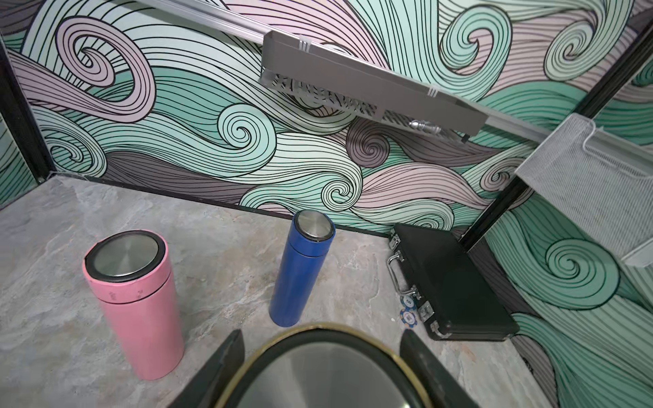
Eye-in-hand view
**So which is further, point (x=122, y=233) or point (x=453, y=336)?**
point (x=453, y=336)

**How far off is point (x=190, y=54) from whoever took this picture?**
approximately 0.460 meters

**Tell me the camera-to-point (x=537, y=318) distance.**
approximately 0.572 meters

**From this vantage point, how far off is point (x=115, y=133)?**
approximately 0.538 meters

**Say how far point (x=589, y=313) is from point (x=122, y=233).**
approximately 0.836 meters

